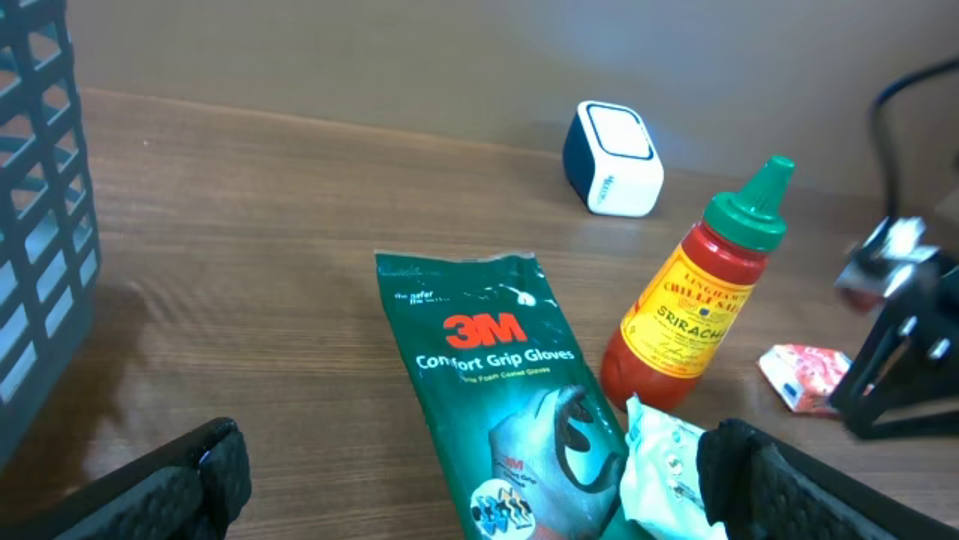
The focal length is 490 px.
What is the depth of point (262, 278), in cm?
35.4
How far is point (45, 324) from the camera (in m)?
0.224
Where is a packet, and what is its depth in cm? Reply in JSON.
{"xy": [520, 420], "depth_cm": 28.2}
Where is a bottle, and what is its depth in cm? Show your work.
Pixel: (678, 321)
Opposite edges: (621, 409), (787, 159)
Apparent size = sqrt((787 - 621)^2 + (409 - 159)^2) = 300 px
True size ≈ 18.3 cm
Distance from the camera = focal length * true size / apparent size = 490 * 18.3 / 300 = 29.9 cm
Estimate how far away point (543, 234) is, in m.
0.492
